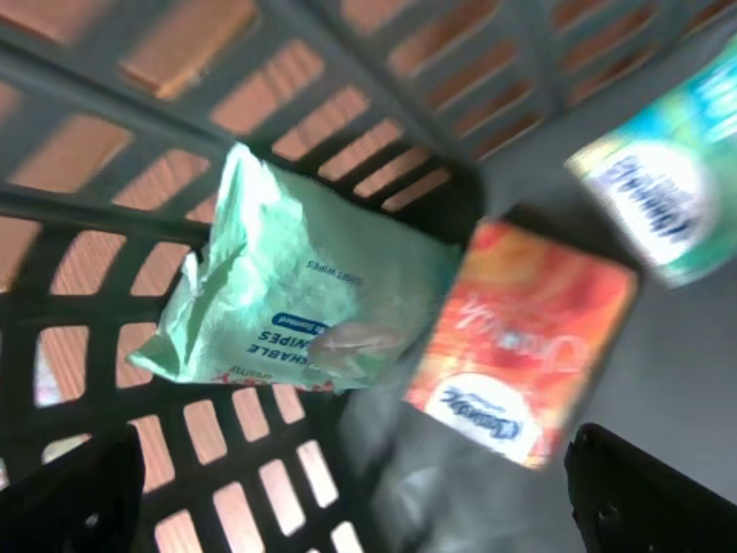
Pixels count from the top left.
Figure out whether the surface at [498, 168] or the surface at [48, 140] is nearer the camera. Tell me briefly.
The nearer one is the surface at [48, 140].
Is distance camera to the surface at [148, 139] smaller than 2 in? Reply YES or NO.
NO
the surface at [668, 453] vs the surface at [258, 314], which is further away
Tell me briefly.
The surface at [668, 453] is further away.
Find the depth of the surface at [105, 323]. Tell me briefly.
5.5 in.
